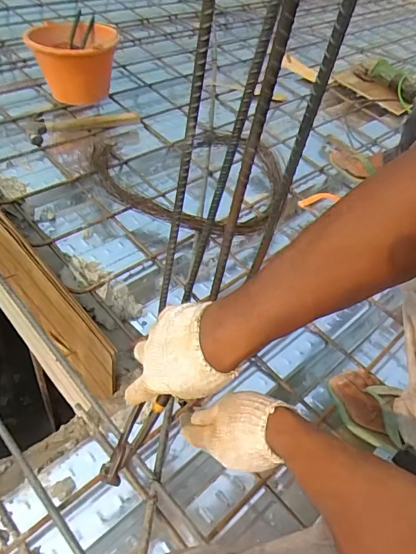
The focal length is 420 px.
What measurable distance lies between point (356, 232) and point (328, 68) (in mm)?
132

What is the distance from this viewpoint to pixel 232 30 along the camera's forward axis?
2.010 meters

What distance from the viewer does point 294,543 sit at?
0.329 m

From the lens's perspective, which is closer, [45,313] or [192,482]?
[192,482]

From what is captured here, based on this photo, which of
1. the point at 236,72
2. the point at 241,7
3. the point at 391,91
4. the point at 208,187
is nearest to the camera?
the point at 208,187

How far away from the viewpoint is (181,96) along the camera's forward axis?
4.999 ft

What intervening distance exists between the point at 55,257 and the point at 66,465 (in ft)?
1.385

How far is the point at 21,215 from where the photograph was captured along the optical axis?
951 mm

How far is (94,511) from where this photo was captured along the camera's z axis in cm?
57.5

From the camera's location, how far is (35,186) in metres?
1.004

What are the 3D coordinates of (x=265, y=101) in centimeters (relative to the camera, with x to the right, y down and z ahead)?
(4.3, -13.0, 31.1)

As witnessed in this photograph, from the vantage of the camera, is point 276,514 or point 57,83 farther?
point 57,83

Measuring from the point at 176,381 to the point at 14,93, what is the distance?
1.227 m

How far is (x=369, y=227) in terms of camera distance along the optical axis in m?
0.307

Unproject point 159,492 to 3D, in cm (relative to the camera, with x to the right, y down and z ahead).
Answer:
(-6.6, 29.2, 56.7)

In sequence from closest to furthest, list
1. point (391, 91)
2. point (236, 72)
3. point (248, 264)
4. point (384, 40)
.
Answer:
1. point (248, 264)
2. point (391, 91)
3. point (236, 72)
4. point (384, 40)

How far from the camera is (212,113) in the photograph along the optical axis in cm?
132.9

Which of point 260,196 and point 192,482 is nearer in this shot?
point 192,482

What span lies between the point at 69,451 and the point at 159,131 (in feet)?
3.207

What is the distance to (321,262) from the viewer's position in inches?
12.86

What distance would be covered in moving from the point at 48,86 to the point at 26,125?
248 millimetres

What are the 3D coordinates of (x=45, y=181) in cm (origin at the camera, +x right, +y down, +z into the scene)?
(-39.7, -23.3, 102.6)

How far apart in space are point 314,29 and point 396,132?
3.223 ft
